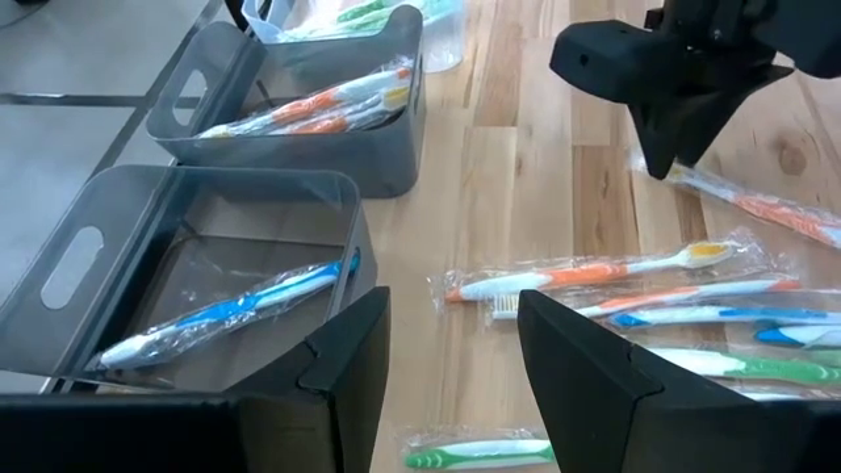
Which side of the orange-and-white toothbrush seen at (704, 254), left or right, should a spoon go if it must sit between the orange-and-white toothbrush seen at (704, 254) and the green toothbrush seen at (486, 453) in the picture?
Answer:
left
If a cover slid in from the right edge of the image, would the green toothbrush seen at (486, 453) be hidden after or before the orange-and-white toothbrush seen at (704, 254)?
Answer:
after
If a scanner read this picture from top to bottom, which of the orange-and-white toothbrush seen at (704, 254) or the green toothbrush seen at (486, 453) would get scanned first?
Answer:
the orange-and-white toothbrush
